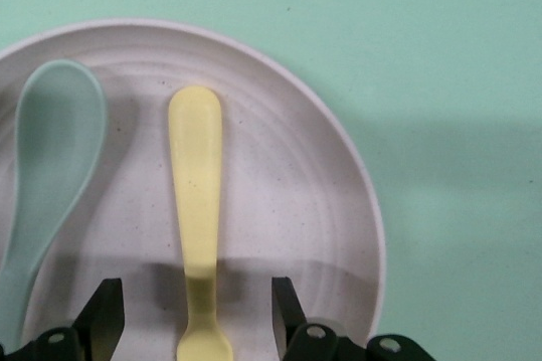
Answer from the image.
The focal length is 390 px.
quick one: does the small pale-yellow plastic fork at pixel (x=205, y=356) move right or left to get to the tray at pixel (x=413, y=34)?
right
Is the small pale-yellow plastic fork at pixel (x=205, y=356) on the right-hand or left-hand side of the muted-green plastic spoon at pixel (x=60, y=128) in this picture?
right
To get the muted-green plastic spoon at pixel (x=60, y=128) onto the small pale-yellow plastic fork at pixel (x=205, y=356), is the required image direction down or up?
down
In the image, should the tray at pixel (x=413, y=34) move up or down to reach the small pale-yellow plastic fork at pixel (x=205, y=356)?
down
